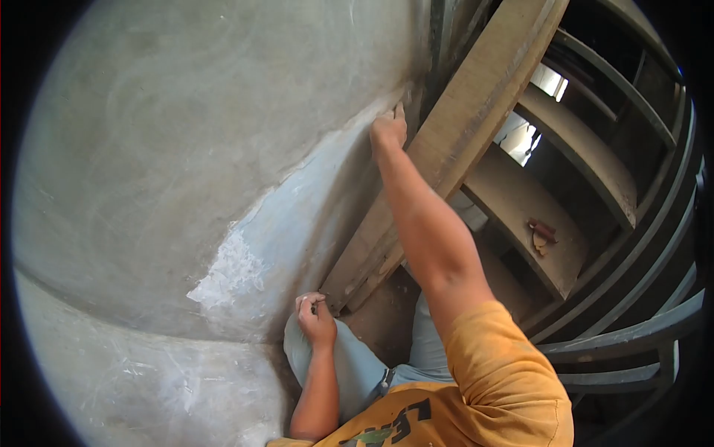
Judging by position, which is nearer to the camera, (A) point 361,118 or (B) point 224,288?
(B) point 224,288

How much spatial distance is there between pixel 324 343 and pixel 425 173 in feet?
1.33

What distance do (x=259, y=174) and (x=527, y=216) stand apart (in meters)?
0.64

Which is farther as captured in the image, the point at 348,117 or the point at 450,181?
the point at 450,181

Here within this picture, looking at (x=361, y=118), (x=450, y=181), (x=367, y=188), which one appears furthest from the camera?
(x=367, y=188)

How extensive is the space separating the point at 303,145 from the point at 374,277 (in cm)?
43.9

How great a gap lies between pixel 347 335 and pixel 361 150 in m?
0.46

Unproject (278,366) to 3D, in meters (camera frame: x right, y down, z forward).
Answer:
(-0.273, 0.450, 0.609)

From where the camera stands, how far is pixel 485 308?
0.22 meters

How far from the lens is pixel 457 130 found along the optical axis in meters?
0.38

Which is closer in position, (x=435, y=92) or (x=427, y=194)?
(x=427, y=194)

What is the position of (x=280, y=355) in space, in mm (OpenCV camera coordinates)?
(-297, 461, 695)

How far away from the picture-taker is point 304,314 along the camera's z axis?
17.80 inches

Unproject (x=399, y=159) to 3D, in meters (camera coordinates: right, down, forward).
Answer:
(0.062, -0.113, 0.370)

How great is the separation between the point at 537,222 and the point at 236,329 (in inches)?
31.91

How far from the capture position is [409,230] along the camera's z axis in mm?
335

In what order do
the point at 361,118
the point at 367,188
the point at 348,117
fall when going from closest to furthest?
the point at 348,117 → the point at 361,118 → the point at 367,188

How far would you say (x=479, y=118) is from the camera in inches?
14.30

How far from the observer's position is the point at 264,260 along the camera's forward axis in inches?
16.05

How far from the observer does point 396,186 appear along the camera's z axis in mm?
360

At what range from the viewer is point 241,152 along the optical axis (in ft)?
0.77

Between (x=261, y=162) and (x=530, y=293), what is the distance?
78.1cm

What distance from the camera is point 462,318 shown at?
22.1 centimetres
